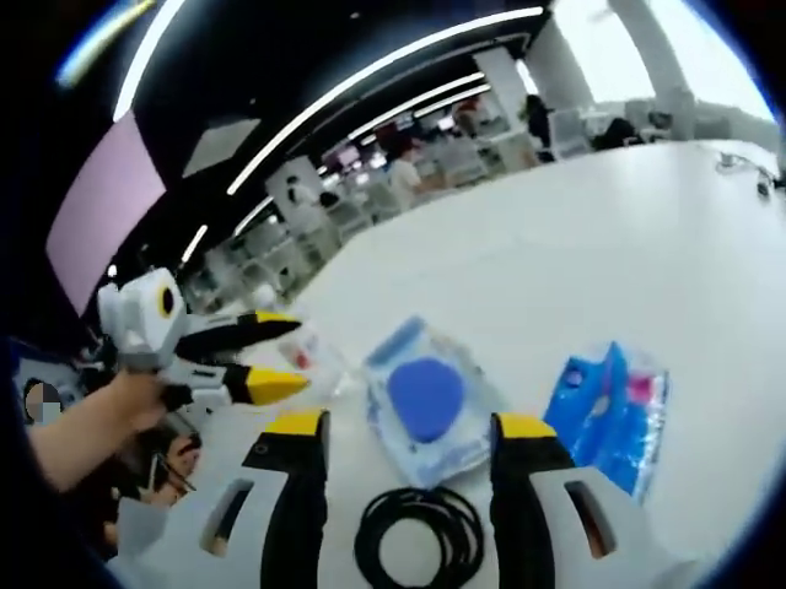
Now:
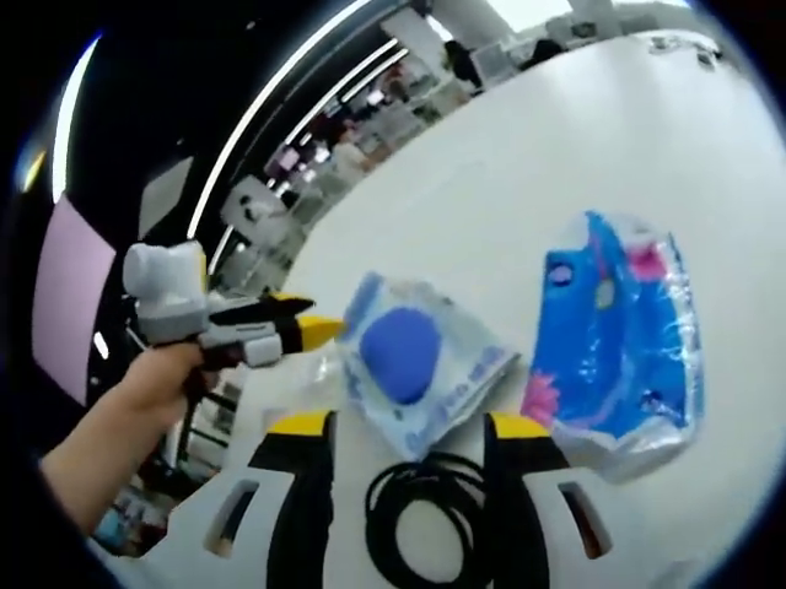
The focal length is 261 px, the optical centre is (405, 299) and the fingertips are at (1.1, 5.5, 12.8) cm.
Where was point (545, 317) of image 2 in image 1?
[552, 408]
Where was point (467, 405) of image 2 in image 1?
[477, 458]
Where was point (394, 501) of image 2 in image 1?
[388, 514]
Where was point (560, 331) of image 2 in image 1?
[560, 422]
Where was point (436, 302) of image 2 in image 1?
[470, 368]
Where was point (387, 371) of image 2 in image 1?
[409, 408]
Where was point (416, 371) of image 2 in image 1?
[437, 417]
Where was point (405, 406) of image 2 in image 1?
[421, 443]
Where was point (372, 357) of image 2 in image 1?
[397, 392]
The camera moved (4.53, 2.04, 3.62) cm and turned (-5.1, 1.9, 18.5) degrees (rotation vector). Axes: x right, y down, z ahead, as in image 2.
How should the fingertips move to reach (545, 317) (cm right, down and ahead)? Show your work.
Match in image 1: (552, 408)
Lens distortion: too large to triangulate
Depth by eye ≈ 15.2 cm
Right of the camera ≈ 9.1 cm
Down from the camera ≈ 1.2 cm
From the fingertips = (right, down, depth) - fingertips = (9.1, 1.2, 15.2) - (1.1, 5.5, 12.8) = (8.0, -4.3, 2.4) cm
Would the fingertips close on that exact spot? no
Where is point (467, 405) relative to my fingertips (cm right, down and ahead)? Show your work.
Match in image 1: (477, 458)
Lens distortion: too large to triangulate
Depth by eye ≈ 14.5 cm
Right of the camera ≈ 3.8 cm
Down from the camera ≈ 6.4 cm
From the fingertips = (right, down, depth) - fingertips = (3.8, 6.4, 14.5) - (1.1, 5.5, 12.8) = (2.7, 0.9, 1.7) cm
Would the fingertips close on that exact spot? no
